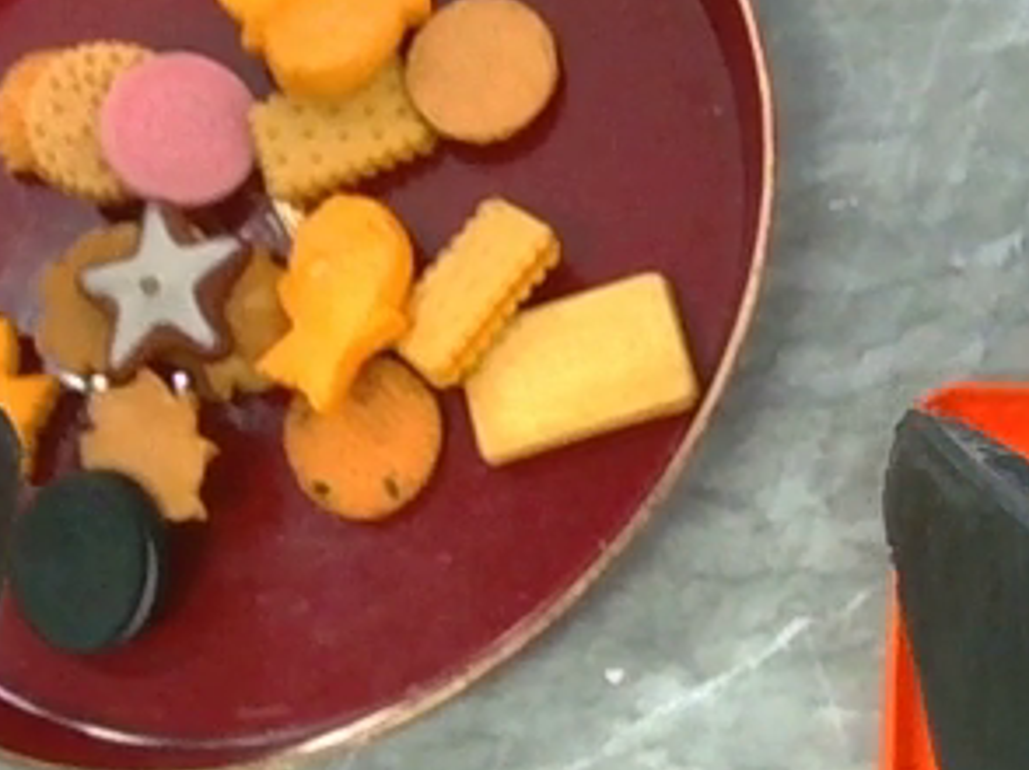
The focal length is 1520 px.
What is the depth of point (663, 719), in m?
0.348
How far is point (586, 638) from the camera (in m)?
0.360
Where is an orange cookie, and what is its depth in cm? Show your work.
Location: (362, 453)
Endpoints: (300, 478), (438, 410)
Apparent span = √((438 - 300)² + (478 - 410)²) = 154 px
True span ≈ 3.9 cm
Depth = focal length · true span / apparent span = 1520 · 3.9 / 154 = 38.5 cm
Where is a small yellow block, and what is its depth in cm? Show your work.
Location: (586, 369)
Endpoints: (467, 399), (685, 336)
Apparent span = √((685 - 467)² + (399 - 336)²) = 227 px
True span ≈ 5.6 cm
Depth = focal length · true span / apparent span = 1520 · 5.6 / 227 = 37.5 cm
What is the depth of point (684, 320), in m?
0.378
